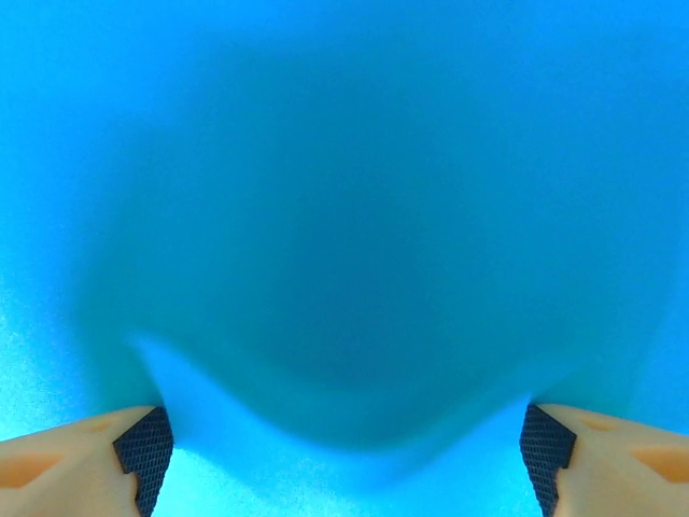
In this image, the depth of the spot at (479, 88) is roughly 64 mm.
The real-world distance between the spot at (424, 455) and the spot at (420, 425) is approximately 9 mm.
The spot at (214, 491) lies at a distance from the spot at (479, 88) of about 104 mm.
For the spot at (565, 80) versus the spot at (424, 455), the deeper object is the spot at (424, 455).
